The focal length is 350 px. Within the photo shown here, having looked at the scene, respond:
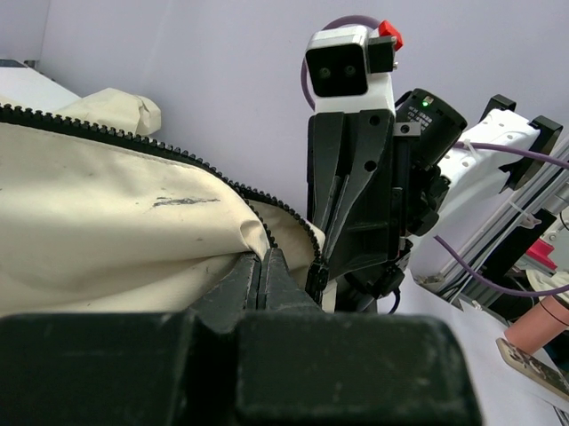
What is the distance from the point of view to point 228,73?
0.71 m

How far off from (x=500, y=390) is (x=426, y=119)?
1.762ft

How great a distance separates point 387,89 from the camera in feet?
0.79

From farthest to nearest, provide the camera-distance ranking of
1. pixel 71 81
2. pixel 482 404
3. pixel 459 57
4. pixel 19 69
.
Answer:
pixel 71 81 → pixel 19 69 → pixel 459 57 → pixel 482 404

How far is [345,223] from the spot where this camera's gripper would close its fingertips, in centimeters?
6.6

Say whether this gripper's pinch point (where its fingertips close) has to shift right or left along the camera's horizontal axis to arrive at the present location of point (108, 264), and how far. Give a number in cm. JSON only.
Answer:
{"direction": "left", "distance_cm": 5.7}

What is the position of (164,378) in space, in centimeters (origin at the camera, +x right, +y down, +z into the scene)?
(-1.1, 1.6, 3.5)

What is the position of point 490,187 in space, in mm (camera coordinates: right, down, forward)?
(296, -40, 482)

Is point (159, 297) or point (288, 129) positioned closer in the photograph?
point (159, 297)

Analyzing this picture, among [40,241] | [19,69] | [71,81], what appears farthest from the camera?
[71,81]

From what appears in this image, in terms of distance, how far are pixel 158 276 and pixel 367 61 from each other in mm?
194

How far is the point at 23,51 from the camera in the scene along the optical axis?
2.415 ft

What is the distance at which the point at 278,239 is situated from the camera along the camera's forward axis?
6.44 inches

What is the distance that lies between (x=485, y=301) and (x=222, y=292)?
1143mm

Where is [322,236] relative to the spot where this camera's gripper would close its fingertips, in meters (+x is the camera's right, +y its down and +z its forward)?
(0.028, -0.006, 0.032)

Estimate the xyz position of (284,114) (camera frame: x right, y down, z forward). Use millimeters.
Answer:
(13, -210, 715)

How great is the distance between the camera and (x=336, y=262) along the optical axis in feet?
0.63

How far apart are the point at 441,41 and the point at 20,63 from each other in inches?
32.61

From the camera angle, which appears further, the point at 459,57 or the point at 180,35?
the point at 180,35

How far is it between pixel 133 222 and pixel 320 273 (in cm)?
9.1

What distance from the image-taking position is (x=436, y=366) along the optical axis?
0.03 meters

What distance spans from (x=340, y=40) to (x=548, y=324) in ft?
2.52

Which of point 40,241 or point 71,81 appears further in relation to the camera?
point 71,81

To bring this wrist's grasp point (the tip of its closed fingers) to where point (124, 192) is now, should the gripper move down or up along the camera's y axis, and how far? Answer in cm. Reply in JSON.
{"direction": "up", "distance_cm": 2.6}

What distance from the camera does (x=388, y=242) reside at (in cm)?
23.5

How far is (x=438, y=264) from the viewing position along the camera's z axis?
2.558 feet

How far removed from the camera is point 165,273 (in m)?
0.13
